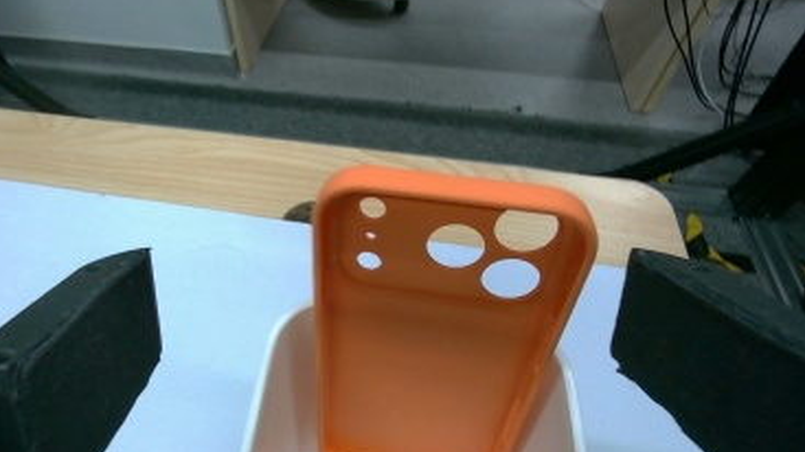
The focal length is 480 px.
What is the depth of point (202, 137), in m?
0.391
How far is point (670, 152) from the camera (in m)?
1.015
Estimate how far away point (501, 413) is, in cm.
16.7
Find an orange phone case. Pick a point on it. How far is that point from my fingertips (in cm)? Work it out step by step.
Where the fingertips would meet: pixel (378, 270), depth ≈ 11.2 cm
Orange phone case: pixel (437, 347), depth ≈ 15.5 cm
Ahead = object depth − fingertip depth = 15.5 − 11.2 = 4.3 cm
Right of the fingertips ≈ 2.3 cm
Down from the fingertips ≈ 2.8 cm
Total distance = √(ahead² + right² + down²) = √(4.3² + 2.3² + 2.8²) = 5.6 cm
